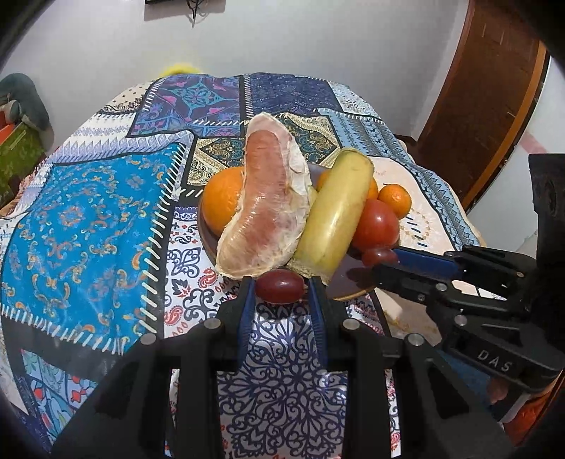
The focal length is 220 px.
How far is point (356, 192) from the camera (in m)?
0.150
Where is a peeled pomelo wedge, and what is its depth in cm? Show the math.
Pixel: (257, 241)
Endpoints: (241, 193), (309, 211)
Size in pixels = sqrt((309 - 241)^2 + (211 - 193)^2) = 70 px
True size ≈ 4.5 cm
Distance from the camera = focal length * true size / size in pixels = 220 * 4.5 / 70 = 14.1 cm
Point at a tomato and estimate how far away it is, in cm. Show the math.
Pixel: (279, 286)
Endpoints: (280, 268), (280, 304)
Size in pixels = 304 - 268 = 36 px
True size ≈ 2.0 cm
Distance from the camera = focal length * true size / size in pixels = 220 * 2.0 / 36 = 12.2 cm
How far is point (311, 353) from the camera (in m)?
0.137
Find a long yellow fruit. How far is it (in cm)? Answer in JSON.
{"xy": [336, 211], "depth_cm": 14.4}
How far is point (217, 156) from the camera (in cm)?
27.9
